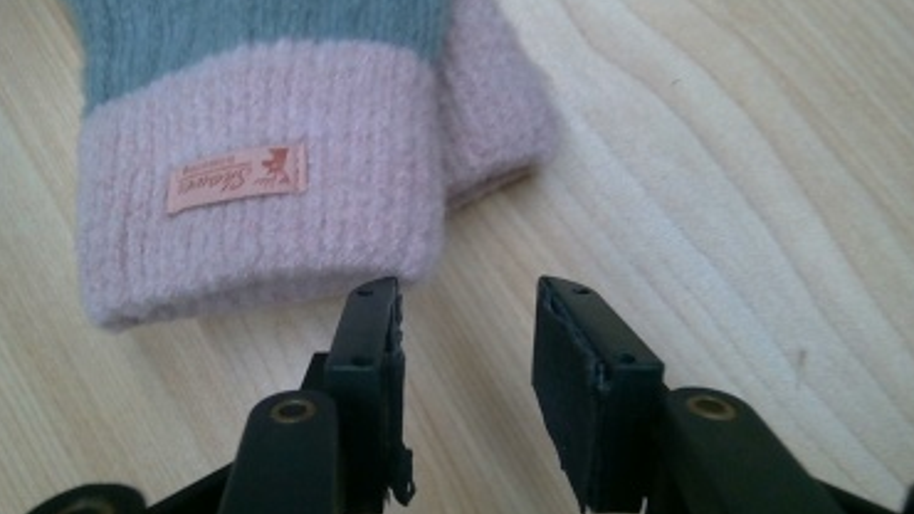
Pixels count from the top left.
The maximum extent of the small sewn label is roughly 2.8 centimetres.
